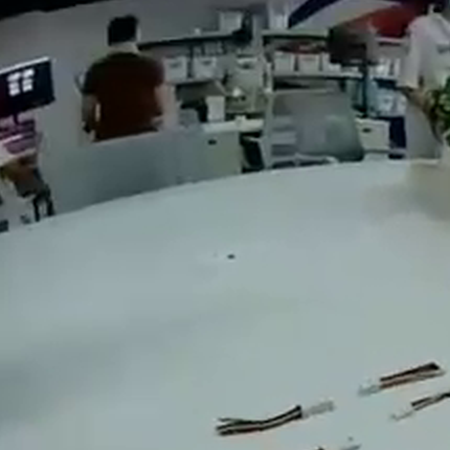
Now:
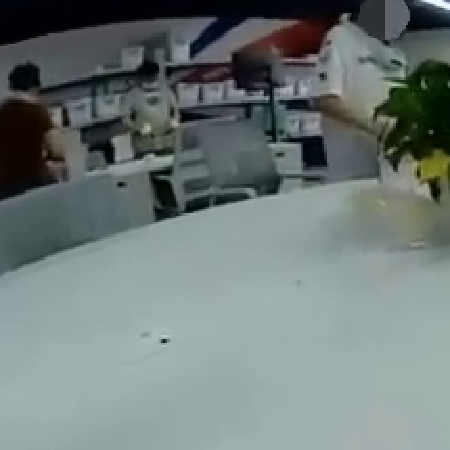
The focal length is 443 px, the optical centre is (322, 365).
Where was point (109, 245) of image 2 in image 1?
[195, 189]
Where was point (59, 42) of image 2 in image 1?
[157, 3]
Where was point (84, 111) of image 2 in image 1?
[180, 70]
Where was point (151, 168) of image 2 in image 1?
[242, 129]
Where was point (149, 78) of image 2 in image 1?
[242, 44]
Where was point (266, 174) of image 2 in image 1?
[351, 146]
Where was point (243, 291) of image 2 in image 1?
[302, 231]
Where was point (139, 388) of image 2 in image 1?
[205, 284]
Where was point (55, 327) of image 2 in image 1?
[142, 243]
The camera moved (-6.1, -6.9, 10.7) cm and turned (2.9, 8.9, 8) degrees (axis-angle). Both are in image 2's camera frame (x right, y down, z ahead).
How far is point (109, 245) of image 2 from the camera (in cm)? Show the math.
Same point in image 1: (195, 189)
Lens distortion: too large to triangulate
Depth ≈ 85.3 cm
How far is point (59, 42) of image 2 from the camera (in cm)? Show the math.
Same point in image 1: (157, 3)
Lens distortion: too large to triangulate
Depth ≈ 355.2 cm
